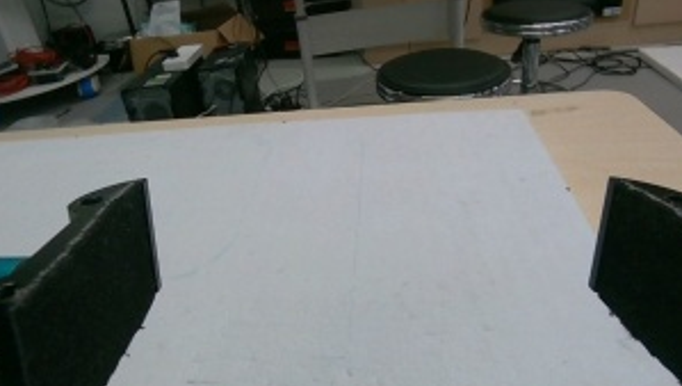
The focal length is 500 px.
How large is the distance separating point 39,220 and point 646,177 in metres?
0.411

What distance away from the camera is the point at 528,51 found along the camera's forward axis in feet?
5.003

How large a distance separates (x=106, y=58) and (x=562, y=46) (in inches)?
99.97

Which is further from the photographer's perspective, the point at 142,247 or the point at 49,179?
the point at 49,179

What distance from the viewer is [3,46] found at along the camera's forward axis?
2548mm

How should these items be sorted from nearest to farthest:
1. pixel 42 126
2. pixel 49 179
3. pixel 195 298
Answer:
pixel 195 298
pixel 49 179
pixel 42 126

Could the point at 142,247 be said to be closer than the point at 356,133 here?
Yes

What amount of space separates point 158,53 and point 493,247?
1822 millimetres

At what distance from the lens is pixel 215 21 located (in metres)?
2.691

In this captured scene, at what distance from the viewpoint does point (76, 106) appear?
257.6 centimetres

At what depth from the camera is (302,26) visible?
1.812m

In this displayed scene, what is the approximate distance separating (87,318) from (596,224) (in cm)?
29.6

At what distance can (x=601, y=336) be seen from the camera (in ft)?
0.674

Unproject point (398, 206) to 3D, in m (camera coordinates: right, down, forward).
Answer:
(0.034, 0.008, 0.300)

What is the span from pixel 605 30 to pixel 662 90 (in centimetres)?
59.8

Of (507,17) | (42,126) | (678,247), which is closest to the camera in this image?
(678,247)

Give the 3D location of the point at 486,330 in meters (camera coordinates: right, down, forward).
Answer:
(0.062, 0.058, 0.214)

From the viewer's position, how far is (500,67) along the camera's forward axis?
1163 millimetres

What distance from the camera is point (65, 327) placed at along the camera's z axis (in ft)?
0.215

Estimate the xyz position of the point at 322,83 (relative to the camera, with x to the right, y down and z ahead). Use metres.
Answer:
(-0.095, -0.556, 2.503)

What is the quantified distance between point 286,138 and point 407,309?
21.3cm

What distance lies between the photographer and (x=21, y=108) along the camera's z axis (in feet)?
8.643

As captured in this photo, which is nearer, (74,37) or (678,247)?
(678,247)
